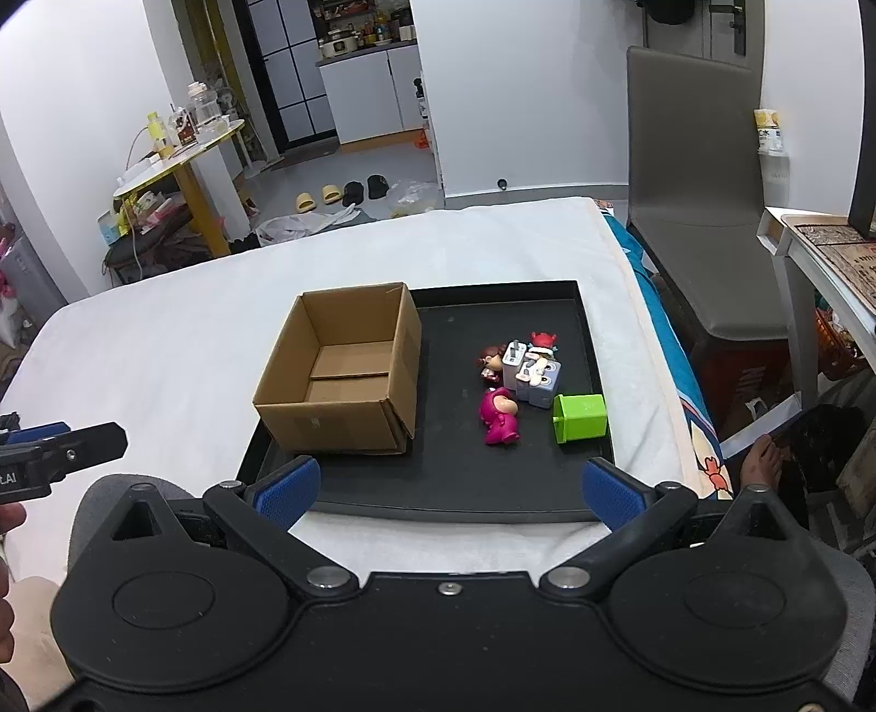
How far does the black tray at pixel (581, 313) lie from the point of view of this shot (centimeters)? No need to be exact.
Close to 53 cm.
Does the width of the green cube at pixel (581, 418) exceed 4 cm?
yes
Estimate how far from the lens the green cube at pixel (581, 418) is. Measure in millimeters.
Maybe 387 mm.
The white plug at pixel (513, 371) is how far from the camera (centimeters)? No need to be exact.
Maybe 45 cm.
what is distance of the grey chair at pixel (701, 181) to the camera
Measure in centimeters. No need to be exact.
The grey chair at pixel (701, 181) sits about 73 cm away.
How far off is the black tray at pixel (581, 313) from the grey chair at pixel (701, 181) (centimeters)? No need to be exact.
It comes to 56 cm.
